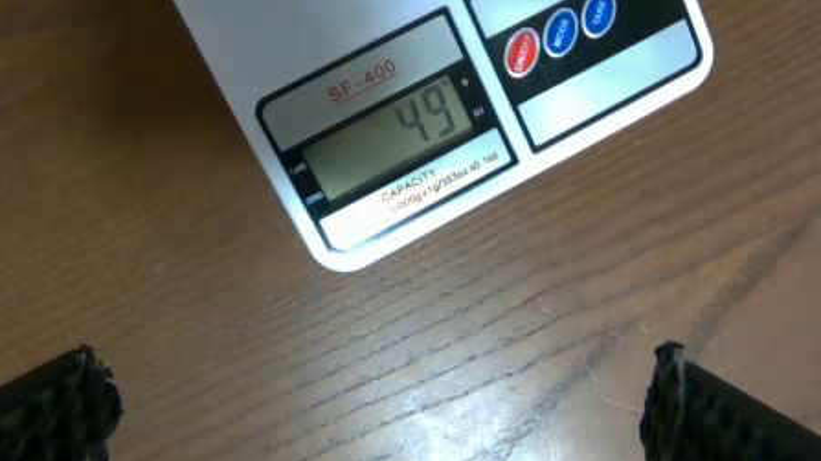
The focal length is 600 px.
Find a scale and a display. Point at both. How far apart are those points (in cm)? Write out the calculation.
Scale: at (436, 52), depth ~ 18.6 cm
Display: at (419, 123), depth ~ 18.9 cm
Gap across the image ~ 2.3 cm
Depth gap = 18.9 - 18.6 = 0.3 cm
Straight-line distance = sqrt(gap across the image**2 + depth gap**2) = sqrt(2.3**2 + 0.3**2) = 2.3 cm
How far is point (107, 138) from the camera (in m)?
0.196
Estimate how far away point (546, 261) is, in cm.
21.4
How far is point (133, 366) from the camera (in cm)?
19.8
